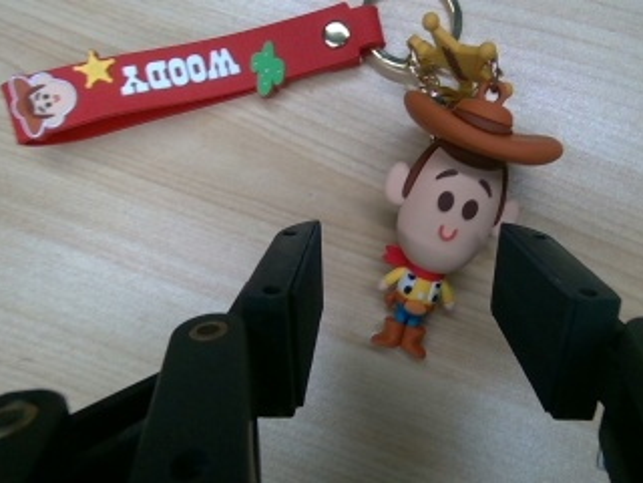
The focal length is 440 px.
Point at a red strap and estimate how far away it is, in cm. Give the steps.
Location: (79, 101)
Opposite edges: (11, 114), (378, 21)
Size in pixels = √((378 - 11)² + (114 - 21)²) = 379 px
Physical size ≈ 10.4 cm
Distance from the camera = focal length × physical size / size in pixels = 440 × 10.4 / 379 = 12.1 cm
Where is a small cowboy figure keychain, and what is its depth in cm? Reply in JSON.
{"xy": [449, 192], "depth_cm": 11.1}
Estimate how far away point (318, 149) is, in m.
0.132
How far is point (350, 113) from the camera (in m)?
0.132
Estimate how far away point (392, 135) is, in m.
0.132
